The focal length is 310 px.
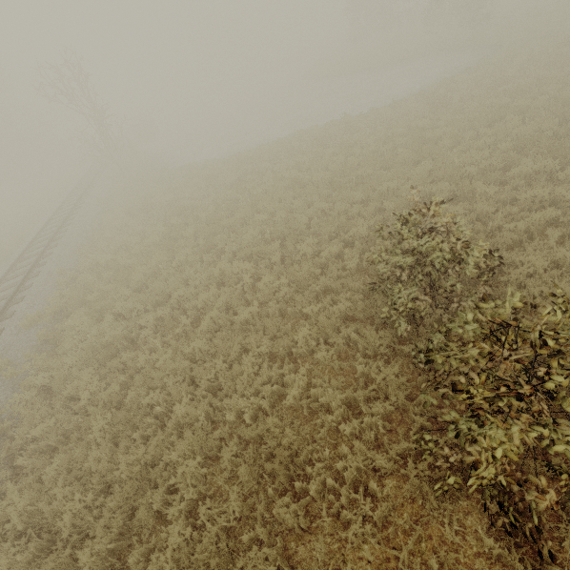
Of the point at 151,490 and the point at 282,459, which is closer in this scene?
the point at 282,459

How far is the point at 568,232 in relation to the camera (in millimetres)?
6805

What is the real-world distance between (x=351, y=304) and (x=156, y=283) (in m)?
6.76

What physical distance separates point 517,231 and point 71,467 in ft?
36.2

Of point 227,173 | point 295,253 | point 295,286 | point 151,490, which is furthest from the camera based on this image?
point 227,173

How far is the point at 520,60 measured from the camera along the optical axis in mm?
15987

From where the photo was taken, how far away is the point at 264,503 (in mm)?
4858

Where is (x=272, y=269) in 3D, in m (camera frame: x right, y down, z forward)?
(-0.40, -0.50, 9.69)

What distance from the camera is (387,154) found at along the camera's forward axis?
13.2 m

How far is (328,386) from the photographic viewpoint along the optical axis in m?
5.87

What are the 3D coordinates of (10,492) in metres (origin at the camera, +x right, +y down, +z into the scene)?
(-5.42, 4.11, 6.12)

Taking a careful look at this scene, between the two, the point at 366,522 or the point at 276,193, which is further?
the point at 276,193

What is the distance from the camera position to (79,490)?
5.75 metres

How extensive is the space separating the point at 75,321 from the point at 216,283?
4.82 metres

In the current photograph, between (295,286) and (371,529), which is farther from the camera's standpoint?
(295,286)

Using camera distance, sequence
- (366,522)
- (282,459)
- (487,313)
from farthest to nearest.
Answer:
(282,459) > (366,522) > (487,313)

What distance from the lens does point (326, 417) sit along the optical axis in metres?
5.25

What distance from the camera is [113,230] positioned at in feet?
52.9

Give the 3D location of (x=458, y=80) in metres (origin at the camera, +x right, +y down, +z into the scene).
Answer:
(9.66, -11.33, 16.75)

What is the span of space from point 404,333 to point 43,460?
8.05 metres

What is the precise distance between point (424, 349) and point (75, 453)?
22.8ft

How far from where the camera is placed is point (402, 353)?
606cm

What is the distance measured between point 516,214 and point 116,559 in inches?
423
